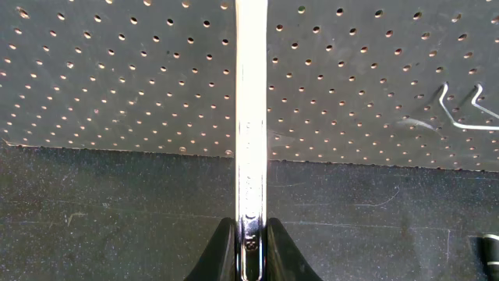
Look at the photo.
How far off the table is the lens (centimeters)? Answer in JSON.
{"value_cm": 26.8}
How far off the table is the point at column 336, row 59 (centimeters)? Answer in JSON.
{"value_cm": 13.2}
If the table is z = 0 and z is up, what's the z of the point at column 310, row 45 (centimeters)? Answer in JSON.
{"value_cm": 14.2}
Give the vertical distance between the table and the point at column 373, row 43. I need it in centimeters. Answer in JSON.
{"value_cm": 14.6}
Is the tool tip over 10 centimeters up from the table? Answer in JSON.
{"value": true}
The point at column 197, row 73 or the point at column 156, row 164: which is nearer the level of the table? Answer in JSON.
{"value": "point at column 156, row 164"}
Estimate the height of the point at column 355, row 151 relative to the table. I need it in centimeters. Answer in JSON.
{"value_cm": 2.4}
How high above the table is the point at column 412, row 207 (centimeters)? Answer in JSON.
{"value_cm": 0.0}
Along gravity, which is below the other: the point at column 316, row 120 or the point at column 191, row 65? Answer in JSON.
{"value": "point at column 316, row 120"}
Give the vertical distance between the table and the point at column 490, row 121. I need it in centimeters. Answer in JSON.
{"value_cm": 7.7}
